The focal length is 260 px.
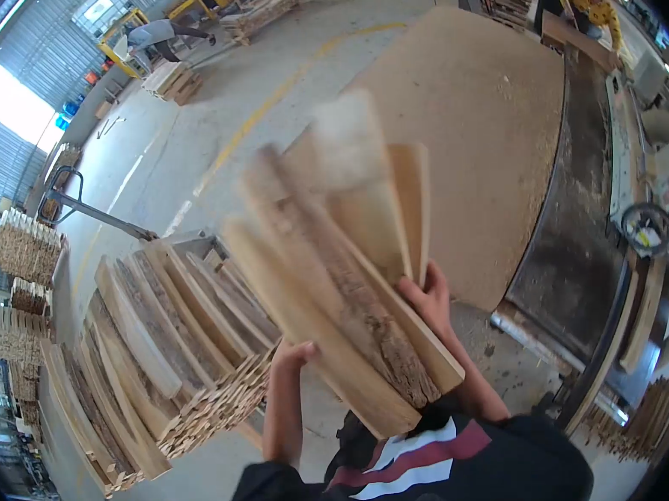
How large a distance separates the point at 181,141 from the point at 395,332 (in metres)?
2.764

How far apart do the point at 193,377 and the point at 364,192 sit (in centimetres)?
50.5

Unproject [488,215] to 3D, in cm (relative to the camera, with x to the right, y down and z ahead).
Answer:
(42.1, -9.1, 62.6)

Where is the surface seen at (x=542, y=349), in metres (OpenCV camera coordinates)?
(0.589, 0.283, 0.531)

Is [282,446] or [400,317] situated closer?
[400,317]

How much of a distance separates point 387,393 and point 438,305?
153 millimetres

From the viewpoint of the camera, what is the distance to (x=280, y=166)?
1.274 ft

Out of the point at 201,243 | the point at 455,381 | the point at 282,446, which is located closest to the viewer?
the point at 455,381

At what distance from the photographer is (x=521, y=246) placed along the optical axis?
23.16 inches

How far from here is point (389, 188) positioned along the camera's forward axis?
39.6 cm

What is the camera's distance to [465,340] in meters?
1.261

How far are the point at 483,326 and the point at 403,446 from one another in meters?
1.235

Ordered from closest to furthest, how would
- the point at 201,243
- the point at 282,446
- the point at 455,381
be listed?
1. the point at 455,381
2. the point at 282,446
3. the point at 201,243

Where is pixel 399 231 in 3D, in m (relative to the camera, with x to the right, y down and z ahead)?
(0.100, -0.029, 0.394)

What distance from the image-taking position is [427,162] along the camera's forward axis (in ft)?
1.295

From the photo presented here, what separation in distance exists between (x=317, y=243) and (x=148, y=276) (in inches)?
21.51

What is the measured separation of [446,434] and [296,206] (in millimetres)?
412

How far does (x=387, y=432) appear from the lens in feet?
1.080

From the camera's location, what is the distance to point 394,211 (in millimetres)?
397

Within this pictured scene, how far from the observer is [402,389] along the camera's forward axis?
32.8 cm

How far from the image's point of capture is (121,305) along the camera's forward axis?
0.497 meters

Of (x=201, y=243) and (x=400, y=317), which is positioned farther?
(x=201, y=243)

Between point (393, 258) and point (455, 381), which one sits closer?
point (455, 381)
